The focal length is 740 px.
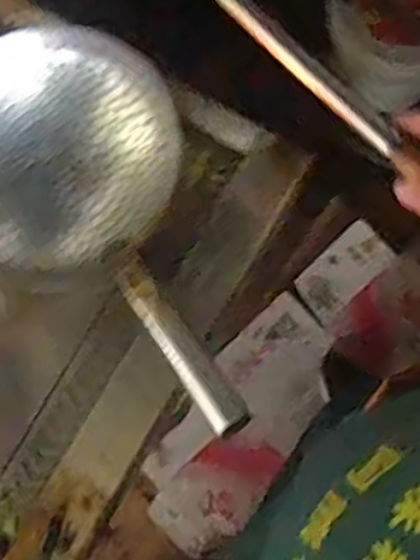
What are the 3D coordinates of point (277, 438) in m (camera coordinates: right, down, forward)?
(0.141, 0.327, 1.553)

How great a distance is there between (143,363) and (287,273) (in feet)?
2.454

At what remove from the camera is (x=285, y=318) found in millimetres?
1585

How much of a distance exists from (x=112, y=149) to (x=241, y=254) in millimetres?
406

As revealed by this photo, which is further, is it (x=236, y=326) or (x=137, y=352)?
(x=236, y=326)

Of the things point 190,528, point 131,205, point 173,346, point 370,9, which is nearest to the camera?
point 173,346

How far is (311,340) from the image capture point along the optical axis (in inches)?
62.20

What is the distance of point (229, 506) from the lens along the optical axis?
1547 mm

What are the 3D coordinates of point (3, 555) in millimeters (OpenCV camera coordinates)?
(-222, 296, 832)

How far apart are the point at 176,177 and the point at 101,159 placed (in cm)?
11.4

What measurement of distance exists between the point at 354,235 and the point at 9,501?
95.7 cm

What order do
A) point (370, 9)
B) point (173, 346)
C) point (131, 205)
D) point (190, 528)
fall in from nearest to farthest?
point (173, 346) < point (131, 205) < point (370, 9) < point (190, 528)

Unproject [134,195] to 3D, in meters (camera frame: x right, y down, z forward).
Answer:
(-0.086, -0.097, 0.850)

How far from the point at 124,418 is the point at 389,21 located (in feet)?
2.105

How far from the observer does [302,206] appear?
5.182 feet

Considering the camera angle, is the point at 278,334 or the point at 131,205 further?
the point at 278,334

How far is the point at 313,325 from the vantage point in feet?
5.195

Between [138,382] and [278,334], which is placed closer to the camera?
[138,382]

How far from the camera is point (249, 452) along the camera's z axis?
5.135ft

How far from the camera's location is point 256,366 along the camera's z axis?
156.6 centimetres

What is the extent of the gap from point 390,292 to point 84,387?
871 millimetres

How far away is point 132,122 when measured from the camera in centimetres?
88.5

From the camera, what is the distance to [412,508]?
372mm
